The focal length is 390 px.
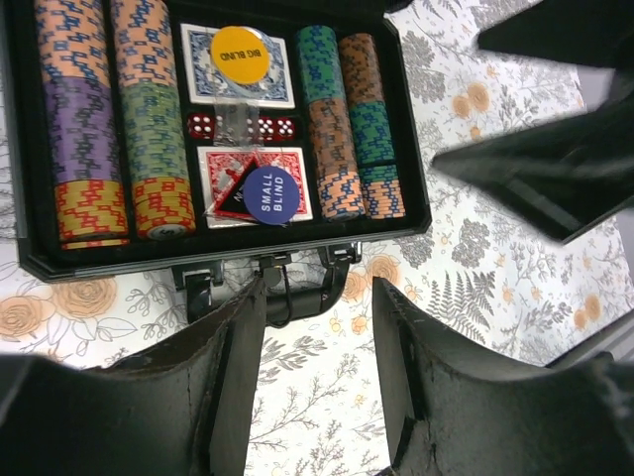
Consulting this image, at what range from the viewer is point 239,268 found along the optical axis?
329 millimetres

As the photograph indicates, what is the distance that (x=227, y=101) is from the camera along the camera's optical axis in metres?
0.31

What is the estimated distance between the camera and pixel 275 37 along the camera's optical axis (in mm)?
345

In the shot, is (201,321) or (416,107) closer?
(201,321)

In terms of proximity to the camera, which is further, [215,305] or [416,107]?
[416,107]

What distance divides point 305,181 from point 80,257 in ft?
0.59

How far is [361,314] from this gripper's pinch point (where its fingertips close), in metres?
0.24

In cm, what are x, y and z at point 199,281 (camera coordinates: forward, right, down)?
(27.3, -8.7, 3.0)

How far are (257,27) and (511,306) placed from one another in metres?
0.43

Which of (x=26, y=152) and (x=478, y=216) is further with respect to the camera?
(x=478, y=216)

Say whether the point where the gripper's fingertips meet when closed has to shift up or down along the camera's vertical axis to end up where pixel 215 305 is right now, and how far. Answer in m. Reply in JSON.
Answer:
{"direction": "down", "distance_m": 0.034}

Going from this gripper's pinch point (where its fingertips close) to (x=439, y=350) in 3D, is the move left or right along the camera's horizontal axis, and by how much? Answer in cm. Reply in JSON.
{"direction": "right", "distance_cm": 2.6}

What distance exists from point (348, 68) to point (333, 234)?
0.16 m

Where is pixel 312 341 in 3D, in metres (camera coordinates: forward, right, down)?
(0.353, -0.009, 0.093)

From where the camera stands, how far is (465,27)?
51.7 centimetres

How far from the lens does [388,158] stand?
361mm

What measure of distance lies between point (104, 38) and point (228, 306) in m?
0.26

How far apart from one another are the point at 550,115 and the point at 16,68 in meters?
0.65

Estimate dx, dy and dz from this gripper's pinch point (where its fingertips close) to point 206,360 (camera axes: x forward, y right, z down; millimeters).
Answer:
(-74, -21, 4)

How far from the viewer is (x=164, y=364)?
0.07 m

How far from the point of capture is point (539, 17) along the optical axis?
0.21 m

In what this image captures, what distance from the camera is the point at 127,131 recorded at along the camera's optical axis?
0.878 feet

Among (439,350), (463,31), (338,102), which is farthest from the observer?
(463,31)

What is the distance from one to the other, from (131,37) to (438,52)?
0.36 m

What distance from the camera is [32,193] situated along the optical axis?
0.23 meters

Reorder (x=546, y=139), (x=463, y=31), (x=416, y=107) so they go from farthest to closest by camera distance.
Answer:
(x=463, y=31)
(x=416, y=107)
(x=546, y=139)

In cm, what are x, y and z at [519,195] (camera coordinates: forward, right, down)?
(19.6, 10.0, -2.2)
